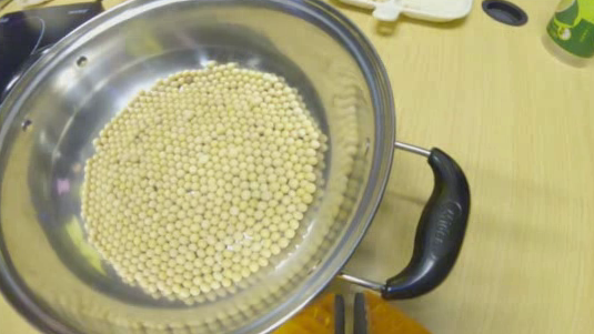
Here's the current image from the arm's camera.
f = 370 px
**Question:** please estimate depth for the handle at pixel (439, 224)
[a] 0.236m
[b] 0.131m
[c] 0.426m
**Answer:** [b] 0.131m

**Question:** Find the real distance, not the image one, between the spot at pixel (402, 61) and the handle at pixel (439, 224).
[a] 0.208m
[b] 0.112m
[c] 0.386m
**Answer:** [a] 0.208m

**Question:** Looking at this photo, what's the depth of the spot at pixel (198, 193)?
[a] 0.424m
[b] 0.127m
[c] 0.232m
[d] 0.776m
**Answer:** [c] 0.232m

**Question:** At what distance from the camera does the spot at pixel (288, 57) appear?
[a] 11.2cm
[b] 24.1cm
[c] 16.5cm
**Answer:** [b] 24.1cm

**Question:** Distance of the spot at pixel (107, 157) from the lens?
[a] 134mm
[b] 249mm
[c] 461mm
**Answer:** [b] 249mm

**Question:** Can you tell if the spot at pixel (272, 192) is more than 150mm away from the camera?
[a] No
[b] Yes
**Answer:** [b] Yes

